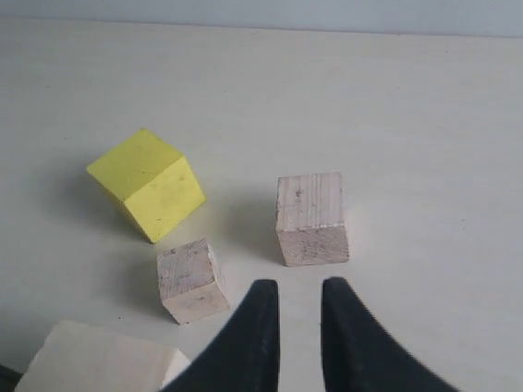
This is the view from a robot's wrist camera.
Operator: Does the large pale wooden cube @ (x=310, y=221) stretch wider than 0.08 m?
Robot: no
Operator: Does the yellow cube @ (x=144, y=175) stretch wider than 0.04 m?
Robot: yes
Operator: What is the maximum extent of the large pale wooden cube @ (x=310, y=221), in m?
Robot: roughly 0.069 m
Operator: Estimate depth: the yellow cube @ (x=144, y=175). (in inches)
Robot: roughly 14.4 in
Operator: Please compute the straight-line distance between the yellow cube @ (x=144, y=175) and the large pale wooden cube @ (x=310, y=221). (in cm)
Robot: roughly 14.3 cm
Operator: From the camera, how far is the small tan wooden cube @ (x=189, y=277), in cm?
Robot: roughly 31.9 cm
